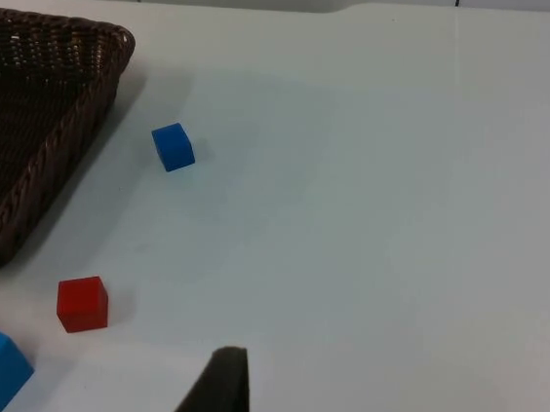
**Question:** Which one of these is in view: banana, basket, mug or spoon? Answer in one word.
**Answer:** Basket

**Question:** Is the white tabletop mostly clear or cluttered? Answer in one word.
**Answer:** Clear

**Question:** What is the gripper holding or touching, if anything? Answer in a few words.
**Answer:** Nothing that can be seen

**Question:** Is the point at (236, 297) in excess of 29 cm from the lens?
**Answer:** Yes

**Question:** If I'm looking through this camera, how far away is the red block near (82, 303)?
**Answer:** Roughly 42.2 cm.

